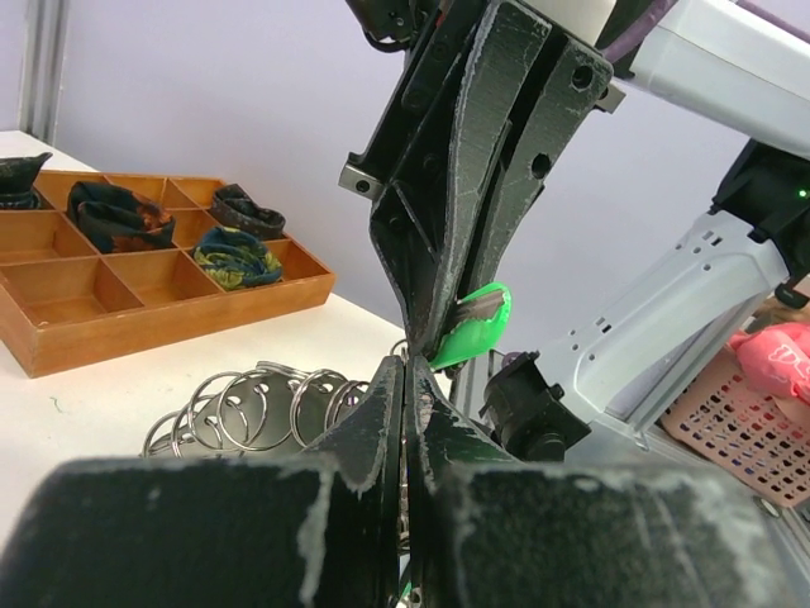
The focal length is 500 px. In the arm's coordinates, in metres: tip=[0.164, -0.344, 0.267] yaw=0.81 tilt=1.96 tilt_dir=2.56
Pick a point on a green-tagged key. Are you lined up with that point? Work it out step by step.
Green-tagged key: at (471, 332)
Where the gripper would land, going straight down: below the picture
Gap right in the picture: about 0.014 m
Gap up in the picture: about 0.001 m
Picture right, in the arm's axes = (cos(yaw), sin(yaw)) = (cos(0.81), sin(0.81)) = (0.689, 0.724)
Picture up, in the arm's axes = (-sin(yaw), cos(yaw)) = (-0.724, 0.689)
Move = gap right * picture right + gap up * picture up = 0.014 * (0.689, 0.724) + 0.001 * (-0.724, 0.689) = (0.009, 0.011) m
New position = tip + move = (0.164, -0.344) + (0.009, 0.011) = (0.173, -0.333) m
Length of the move = sqrt(0.009^2 + 0.011^2) = 0.014 m
Lined up (within 0.02 m)? 0.014 < 0.02, so yes
